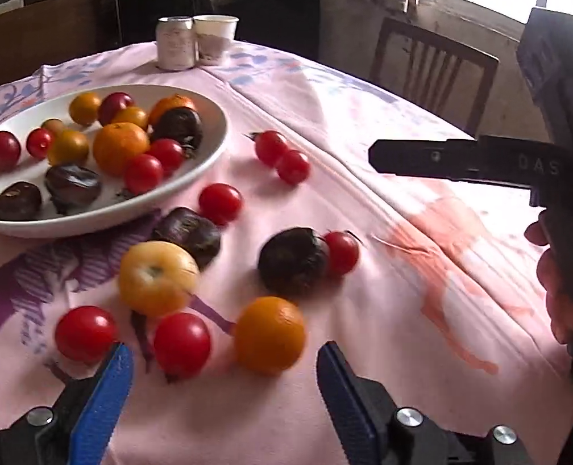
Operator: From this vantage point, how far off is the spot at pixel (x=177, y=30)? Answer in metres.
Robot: I'd say 0.469 m.
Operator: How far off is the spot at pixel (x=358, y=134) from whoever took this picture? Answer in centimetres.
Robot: 38.5 cm, roughly.
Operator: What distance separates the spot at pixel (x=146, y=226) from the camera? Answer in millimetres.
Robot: Its depth is about 230 mm.
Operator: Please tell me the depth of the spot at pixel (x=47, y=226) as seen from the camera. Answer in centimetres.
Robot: Close to 17.0 cm.
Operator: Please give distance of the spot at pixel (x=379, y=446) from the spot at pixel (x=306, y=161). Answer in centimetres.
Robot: 24.2 cm
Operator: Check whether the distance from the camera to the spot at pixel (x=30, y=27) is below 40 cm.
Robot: No
